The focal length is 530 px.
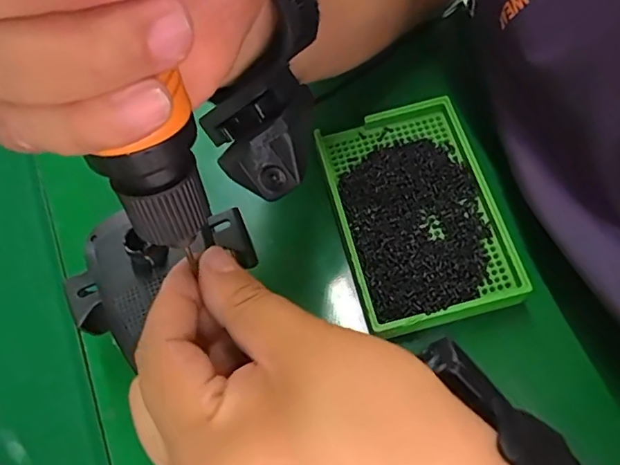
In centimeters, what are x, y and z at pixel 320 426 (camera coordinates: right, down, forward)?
(0.3, 5.8, 15.8)

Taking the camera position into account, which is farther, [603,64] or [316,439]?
[603,64]

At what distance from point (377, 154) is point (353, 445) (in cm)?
21.6

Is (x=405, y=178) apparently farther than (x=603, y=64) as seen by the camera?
Yes

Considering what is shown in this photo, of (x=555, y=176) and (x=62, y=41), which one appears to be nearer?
(x=62, y=41)

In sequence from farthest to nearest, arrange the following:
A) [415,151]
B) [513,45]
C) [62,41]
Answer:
[415,151]
[513,45]
[62,41]

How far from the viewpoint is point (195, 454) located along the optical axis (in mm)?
155

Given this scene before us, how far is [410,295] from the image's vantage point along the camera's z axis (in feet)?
0.97

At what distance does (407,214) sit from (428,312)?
6.3cm

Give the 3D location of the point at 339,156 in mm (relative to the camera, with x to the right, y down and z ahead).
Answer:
(19, -50, 346)

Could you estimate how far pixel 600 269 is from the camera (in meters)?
0.27

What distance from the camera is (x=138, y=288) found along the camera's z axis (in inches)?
10.49

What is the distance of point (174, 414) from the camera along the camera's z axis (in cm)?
16.3

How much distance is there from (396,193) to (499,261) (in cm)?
7.1

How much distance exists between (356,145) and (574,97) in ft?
0.45

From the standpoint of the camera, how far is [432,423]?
16.4 centimetres

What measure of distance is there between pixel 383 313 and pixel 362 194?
2.96 inches

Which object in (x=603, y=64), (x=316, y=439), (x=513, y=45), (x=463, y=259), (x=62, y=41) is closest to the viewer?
(x=62, y=41)

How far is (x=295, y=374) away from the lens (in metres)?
0.17

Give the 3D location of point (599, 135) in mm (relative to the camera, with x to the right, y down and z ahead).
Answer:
(133, -45, 244)

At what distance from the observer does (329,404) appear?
163mm

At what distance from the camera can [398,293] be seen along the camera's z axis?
0.30m

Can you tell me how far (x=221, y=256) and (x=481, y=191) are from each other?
0.605 ft
